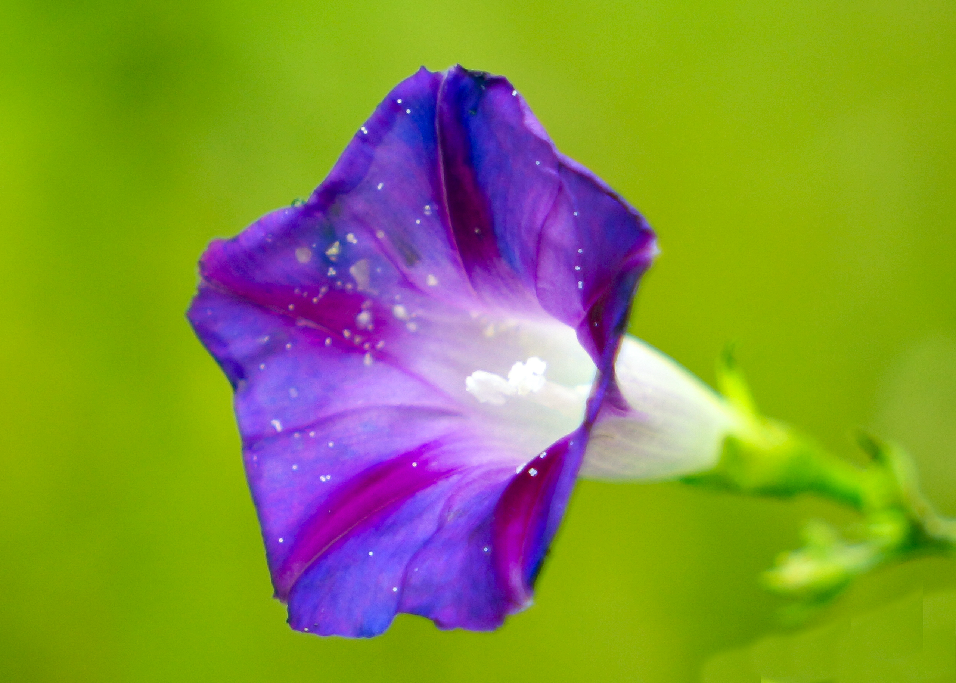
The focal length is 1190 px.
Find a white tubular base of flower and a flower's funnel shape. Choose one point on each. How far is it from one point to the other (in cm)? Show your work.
White tubular base of flower: at (658, 421), depth ~ 10.2 cm
Flower's funnel shape: at (422, 358), depth ~ 11.0 cm
Gap across the image ~ 2.1 cm
Depth gap = 11.0 - 10.2 = 0.8 cm
Straight-line distance = sqrt(gap across the image**2 + depth gap**2) = sqrt(2.1**2 + 0.8**2) = 2.2 cm
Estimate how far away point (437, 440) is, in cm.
10.4
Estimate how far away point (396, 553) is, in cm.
9.8
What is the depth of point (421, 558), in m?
0.095
